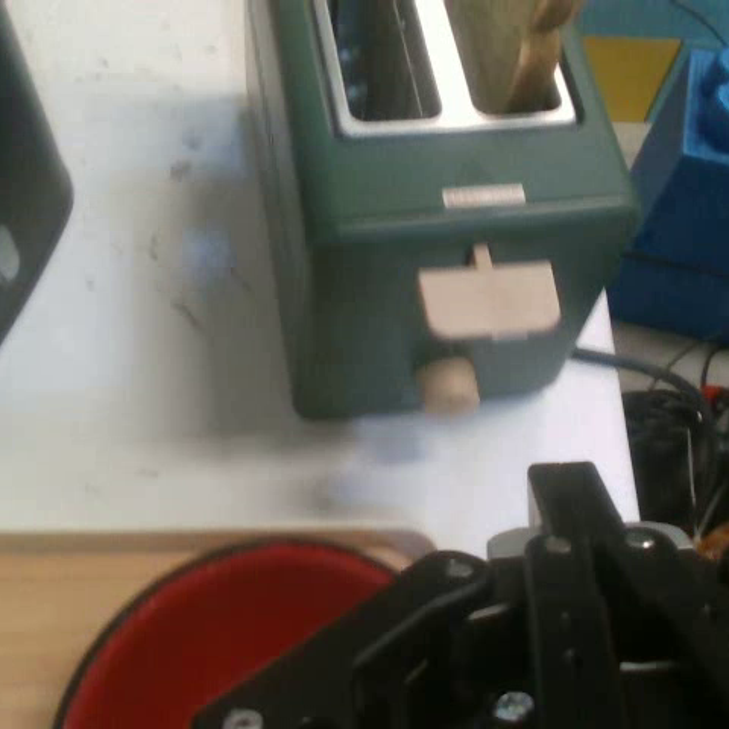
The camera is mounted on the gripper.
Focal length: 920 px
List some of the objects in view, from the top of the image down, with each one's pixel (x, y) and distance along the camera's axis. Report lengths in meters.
1. green toaster: [435, 248]; 0.328 m
2. red bowl: [201, 631]; 0.353 m

